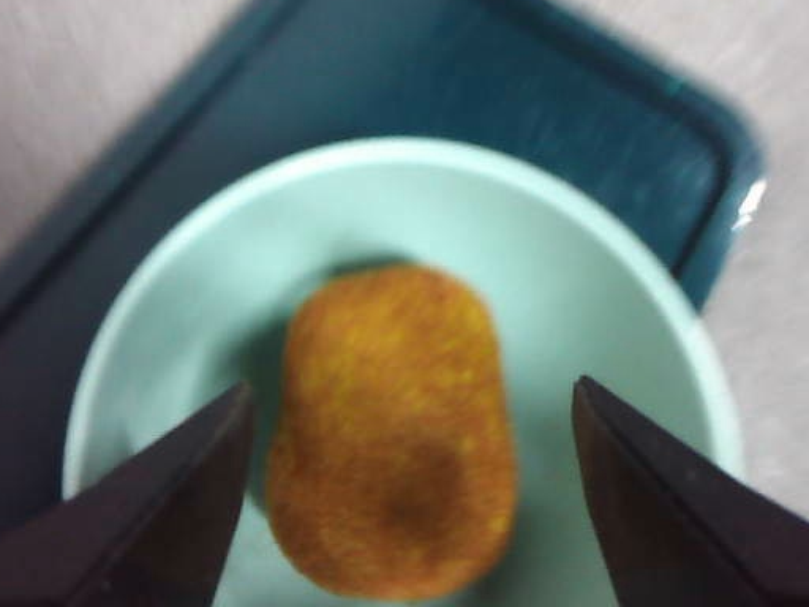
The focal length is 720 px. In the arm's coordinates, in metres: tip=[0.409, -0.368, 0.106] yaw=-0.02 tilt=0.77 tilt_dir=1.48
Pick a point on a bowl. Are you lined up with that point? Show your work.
Bowl: pixel (626, 307)
Spot straight below the gripper: (413, 423)
Error right in the picture ≈ 0.046 m
Error up in the picture ≈ 0.023 m
Picture right, in the arm's axes = (cos(yaw), sin(yaw)) = (cos(-0.02), sin(-0.02)) = (1.000, -0.020)
Picture up, in the arm's axes = (-sin(yaw), cos(yaw)) = (0.020, 1.000)
Move = error right * picture right + error up * picture up = 0.046 * (1.000, -0.020) + 0.023 * (0.020, 1.000) = (0.046, 0.022) m
Goal = tip + move = (0.409, -0.368) + (0.046, 0.022) = (0.455, -0.346) m
Distance to move = sqrt(0.046^2 + 0.022^2) = 0.051 m
Lined up (within 0.02 m)? 0.051 >= 0.02, so no
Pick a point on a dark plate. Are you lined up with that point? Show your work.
Dark plate: pixel (500, 70)
Spot straight below the gripper: (413, 423)
Error right in the picture ≈ 0.031 m
Error up in the picture ≈ 0.118 m
Picture right, in the arm's axes = (cos(yaw), sin(yaw)) = (cos(-0.02), sin(-0.02)) = (1.000, -0.020)
Picture up, in the arm's axes = (-sin(yaw), cos(yaw)) = (0.020, 1.000)
Move = error right * picture right + error up * picture up = 0.031 * (1.000, -0.020) + 0.118 * (0.020, 1.000) = (0.033, 0.117) m
Goal = tip + move = (0.409, -0.368) + (0.033, 0.117) = (0.442, -0.251) m
Distance to move = sqrt(0.033^2 + 0.117^2) = 0.122 m
Lined up (within 0.02 m)? 0.122 >= 0.02, so no
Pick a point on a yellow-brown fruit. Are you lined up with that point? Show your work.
Yellow-brown fruit: pixel (392, 449)
Spot straight below the gripper: (413, 423)
Error right in the picture ≈ -0.005 m
Error up in the picture ≈ -0.005 m
Picture right, in the arm's axes = (cos(yaw), sin(yaw)) = (cos(-0.02), sin(-0.02)) = (1.000, -0.020)
Picture up, in the arm's axes = (-sin(yaw), cos(yaw)) = (0.020, 1.000)
Move = error right * picture right + error up * picture up = -0.005 * (1.000, -0.020) + (-0.005) * (0.020, 1.000) = (-0.005, -0.005) m
Goal = tip + move = (0.409, -0.368) + (-0.005, -0.005) = (0.404, -0.373) m
Distance to move = sqrt((-0.005)^2 + (-0.005)^2) = 0.007 m
Lined up (within 0.02 m)? 0.007 < 0.02, so yes
